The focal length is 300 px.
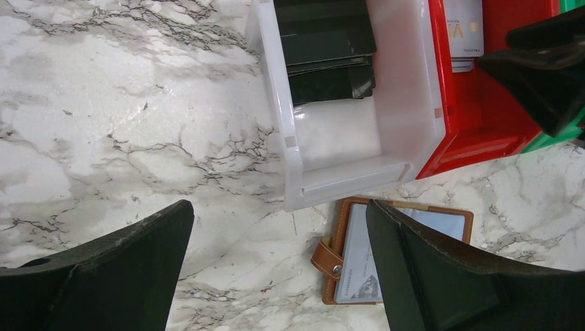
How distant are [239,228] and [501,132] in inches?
10.65

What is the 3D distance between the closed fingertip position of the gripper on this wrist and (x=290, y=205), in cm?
8.3

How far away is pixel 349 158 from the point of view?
0.926 feet

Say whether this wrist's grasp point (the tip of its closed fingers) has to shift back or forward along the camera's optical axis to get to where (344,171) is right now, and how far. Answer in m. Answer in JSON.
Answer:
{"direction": "forward", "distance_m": 0.101}

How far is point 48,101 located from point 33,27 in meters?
0.053

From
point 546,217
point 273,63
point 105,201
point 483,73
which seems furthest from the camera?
point 546,217

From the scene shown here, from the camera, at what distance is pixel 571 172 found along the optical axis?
354 mm

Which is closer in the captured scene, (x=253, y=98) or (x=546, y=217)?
(x=253, y=98)

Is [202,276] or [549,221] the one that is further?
[549,221]

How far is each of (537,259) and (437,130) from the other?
0.266 metres

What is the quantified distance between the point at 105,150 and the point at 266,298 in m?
0.187

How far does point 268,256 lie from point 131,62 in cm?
19.9

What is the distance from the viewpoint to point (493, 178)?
0.327 metres

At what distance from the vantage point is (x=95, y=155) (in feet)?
0.764

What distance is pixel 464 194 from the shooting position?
0.319 meters

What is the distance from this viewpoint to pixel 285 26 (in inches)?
9.41

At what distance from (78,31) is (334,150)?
0.226 meters

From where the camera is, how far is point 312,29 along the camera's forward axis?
0.243m

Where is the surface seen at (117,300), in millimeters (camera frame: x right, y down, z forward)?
(-50, 37, 83)

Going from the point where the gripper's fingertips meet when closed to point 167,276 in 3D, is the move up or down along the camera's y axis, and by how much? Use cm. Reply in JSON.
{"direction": "down", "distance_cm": 2.4}

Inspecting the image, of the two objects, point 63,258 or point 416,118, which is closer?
point 63,258

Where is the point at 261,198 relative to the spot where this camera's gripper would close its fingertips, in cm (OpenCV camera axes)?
(-2.3, 0.7, 11.7)

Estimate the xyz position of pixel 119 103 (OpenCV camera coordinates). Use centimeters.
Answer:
(-13.9, -5.2, 23.5)

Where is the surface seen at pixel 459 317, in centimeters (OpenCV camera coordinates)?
(3.8, 3.5, 6.9)

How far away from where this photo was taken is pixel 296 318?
0.282m

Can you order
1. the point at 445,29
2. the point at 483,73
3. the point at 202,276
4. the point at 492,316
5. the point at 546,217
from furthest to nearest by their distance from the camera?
the point at 546,217 > the point at 483,73 > the point at 202,276 > the point at 445,29 > the point at 492,316

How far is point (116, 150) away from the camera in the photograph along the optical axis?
0.236 m
